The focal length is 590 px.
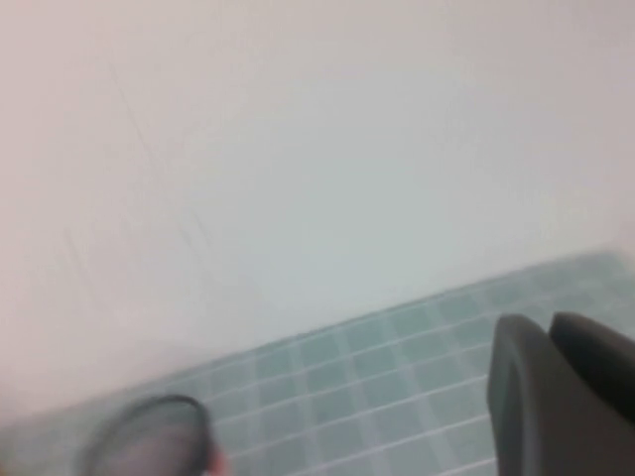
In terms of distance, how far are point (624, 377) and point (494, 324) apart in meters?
0.556

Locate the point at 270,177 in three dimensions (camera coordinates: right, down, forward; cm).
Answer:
(-3.8, -6.7, 59.1)

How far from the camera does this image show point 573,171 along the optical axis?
62.6cm

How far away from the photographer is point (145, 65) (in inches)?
20.73

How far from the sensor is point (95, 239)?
0.609 metres

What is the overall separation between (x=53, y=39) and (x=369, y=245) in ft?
1.167

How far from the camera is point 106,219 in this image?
1.966 ft

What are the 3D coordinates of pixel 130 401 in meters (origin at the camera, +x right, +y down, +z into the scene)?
(-0.204, 0.179, 0.686)

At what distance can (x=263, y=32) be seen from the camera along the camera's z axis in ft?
1.711

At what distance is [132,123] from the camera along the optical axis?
21.71 inches

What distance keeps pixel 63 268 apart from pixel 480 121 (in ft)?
1.469

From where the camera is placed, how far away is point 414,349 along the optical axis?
24.96 inches

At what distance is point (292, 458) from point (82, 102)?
0.379 meters

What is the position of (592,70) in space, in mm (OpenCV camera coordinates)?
(271, -166, 576)

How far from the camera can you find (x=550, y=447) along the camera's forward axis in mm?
71

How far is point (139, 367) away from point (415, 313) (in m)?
0.323

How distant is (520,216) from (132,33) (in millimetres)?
427

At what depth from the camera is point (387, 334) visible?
0.673 metres
